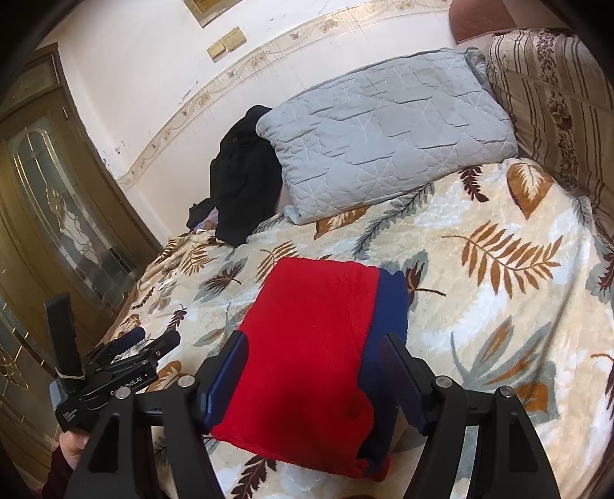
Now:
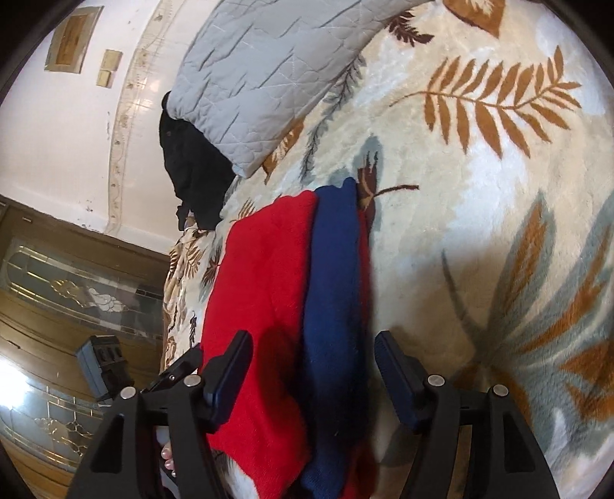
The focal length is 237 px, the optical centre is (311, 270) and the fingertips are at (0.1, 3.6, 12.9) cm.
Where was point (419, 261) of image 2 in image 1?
[437, 334]
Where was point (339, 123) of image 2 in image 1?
[400, 228]
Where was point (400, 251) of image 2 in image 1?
[425, 327]
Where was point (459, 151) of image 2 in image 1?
[475, 284]
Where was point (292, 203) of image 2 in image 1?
[364, 272]
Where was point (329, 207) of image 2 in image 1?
[389, 286]
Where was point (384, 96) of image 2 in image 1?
[441, 229]
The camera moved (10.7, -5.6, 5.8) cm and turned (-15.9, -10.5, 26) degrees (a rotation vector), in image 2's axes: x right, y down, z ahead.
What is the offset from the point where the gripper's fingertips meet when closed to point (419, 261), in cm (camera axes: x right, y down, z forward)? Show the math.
Match in image 1: (437, 334)
Lens distortion: too large to triangulate
Estimated depth ≈ 13.0 cm
Right of the camera ≈ 6.5 cm
Down from the camera ≈ -0.6 cm
From the fingertips = (right, down, depth) - fingertips = (6.5, -0.6, 13.0) - (0.1, 3.6, 12.9) = (6.4, -4.2, 0.1) cm
Would the fingertips close on that exact spot? no
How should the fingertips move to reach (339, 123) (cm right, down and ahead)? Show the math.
Match in image 1: (400, 228)
Lens distortion: large, but it has little effect on this depth
With the camera's turn undone = (400, 228) rotated by (15.9, 10.5, -26) degrees = (416, 94)
Shift in x = 416 - 339 = 77 px
Pixels from centre = 416 - 311 = 105 px
Depth = (focal length · move right - pixels from centre · move ahead) / shift = (237 · 10.7 - 105 · 5.8) / 77 = (2535.9 - 609) / 77 = 1926.9 / 77 = 25.0 cm
Right of the camera ≈ 3.5 cm
Down from the camera ≈ -18.3 cm
From the fingertips = (right, down, depth) - fingertips = (3.5, -18.3, 25.0) - (0.1, 3.6, 12.9) = (3.4, -21.9, 12.1) cm
Would the fingertips close on that exact spot? no
